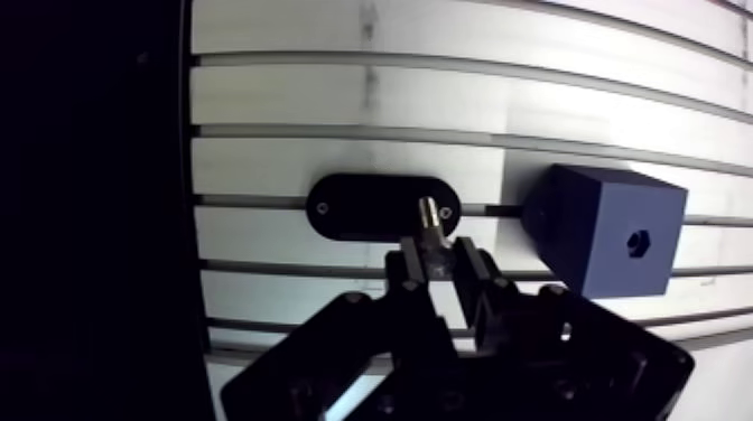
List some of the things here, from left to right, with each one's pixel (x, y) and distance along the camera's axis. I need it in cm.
1. black oval plate: [340, 206]; 28.2 cm
2. blue box: [605, 233]; 22.7 cm

